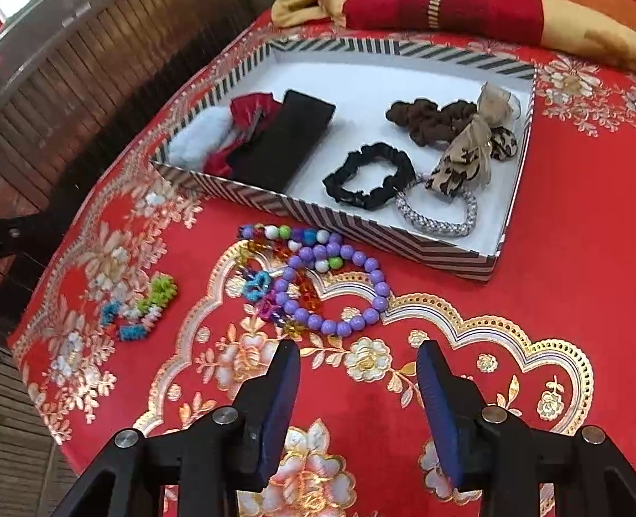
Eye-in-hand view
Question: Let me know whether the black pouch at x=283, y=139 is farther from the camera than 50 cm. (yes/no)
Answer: No

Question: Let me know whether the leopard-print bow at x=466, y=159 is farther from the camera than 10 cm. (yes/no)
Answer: Yes

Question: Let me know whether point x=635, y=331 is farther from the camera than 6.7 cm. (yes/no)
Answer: Yes

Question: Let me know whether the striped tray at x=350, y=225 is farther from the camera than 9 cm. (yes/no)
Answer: Yes

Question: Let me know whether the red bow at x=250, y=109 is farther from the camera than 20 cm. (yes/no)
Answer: Yes

